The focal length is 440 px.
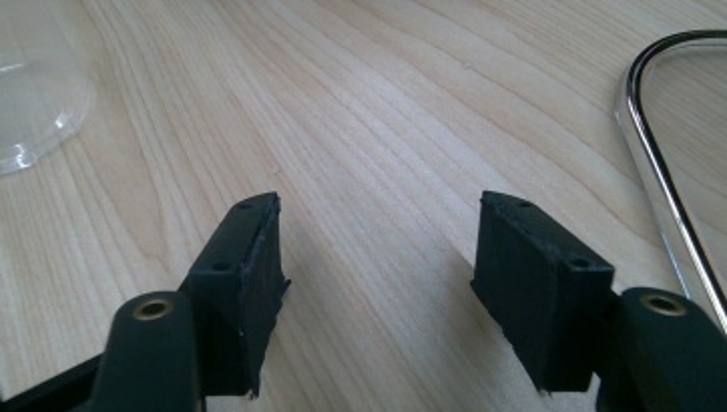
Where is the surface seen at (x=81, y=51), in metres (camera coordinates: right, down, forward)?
(-0.099, -0.054, 0.145)

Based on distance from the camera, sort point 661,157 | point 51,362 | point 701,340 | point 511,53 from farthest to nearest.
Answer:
point 511,53, point 661,157, point 51,362, point 701,340

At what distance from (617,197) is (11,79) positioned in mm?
192

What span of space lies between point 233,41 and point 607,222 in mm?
131

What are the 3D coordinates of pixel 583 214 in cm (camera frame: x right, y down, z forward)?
(5.9, 0.2, 12.0)

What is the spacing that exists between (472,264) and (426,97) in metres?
0.057

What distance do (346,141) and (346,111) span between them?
0.012 meters

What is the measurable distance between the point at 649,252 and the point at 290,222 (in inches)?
3.66

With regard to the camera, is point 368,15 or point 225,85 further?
point 368,15

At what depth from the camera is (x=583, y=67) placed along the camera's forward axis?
14.9cm

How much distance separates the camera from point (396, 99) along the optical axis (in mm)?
139

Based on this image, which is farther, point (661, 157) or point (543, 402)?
point (661, 157)

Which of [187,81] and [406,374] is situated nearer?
[406,374]

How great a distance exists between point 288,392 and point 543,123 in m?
0.106

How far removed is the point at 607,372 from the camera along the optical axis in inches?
2.61

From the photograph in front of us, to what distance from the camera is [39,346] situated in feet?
0.318

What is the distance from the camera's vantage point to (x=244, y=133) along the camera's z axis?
13.0cm

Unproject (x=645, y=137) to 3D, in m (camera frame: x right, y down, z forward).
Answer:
(0.081, -0.020, 0.129)

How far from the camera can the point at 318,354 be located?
99 millimetres

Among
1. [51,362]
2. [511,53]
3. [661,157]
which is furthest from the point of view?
[511,53]

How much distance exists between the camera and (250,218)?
0.080 m

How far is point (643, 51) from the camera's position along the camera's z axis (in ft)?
0.470

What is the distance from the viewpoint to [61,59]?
143mm
